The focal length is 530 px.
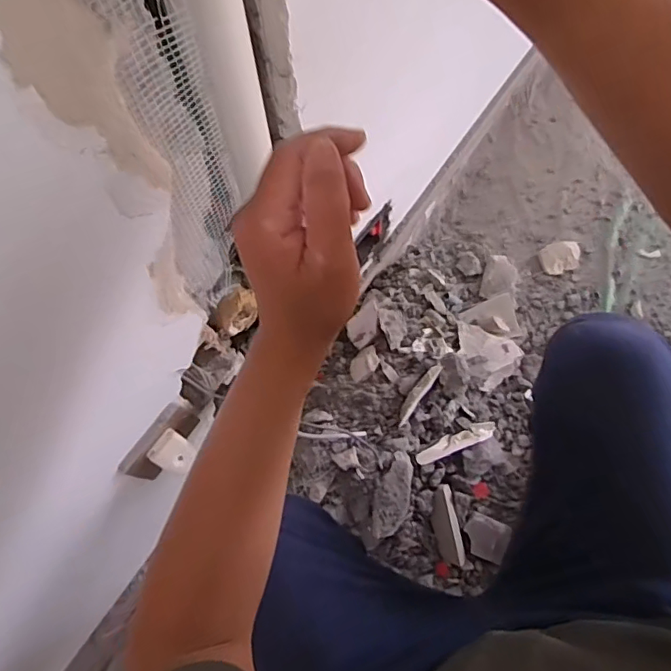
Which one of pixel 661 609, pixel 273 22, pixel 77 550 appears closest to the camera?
pixel 273 22

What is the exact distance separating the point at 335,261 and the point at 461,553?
27.70 inches

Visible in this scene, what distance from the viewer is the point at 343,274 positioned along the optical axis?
287mm

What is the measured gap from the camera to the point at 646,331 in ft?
1.646

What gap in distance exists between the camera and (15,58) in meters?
0.220

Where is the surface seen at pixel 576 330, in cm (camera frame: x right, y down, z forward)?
(23.4, -0.5, 51.2)

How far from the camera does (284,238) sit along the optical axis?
0.274 m

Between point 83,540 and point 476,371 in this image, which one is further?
point 476,371

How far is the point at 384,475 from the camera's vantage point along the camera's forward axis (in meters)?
0.802

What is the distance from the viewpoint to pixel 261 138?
0.444 m

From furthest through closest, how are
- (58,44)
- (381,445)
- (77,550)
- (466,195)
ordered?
(466,195)
(381,445)
(77,550)
(58,44)

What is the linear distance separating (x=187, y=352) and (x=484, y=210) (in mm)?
729

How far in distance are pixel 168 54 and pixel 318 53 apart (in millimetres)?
486

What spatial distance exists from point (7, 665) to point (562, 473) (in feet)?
2.046

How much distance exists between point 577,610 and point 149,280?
0.471 metres

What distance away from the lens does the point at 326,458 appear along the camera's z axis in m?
0.817

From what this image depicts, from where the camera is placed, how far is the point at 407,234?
98.9 centimetres

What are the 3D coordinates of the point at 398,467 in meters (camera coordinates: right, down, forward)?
(0.097, 0.203, 0.809)

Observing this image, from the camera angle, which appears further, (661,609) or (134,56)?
(661,609)

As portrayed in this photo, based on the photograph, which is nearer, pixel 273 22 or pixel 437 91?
pixel 273 22

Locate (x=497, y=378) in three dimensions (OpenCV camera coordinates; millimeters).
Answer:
(280, 75, 911)

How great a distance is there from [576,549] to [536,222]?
0.693 m

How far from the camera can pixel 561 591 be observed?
48.6cm
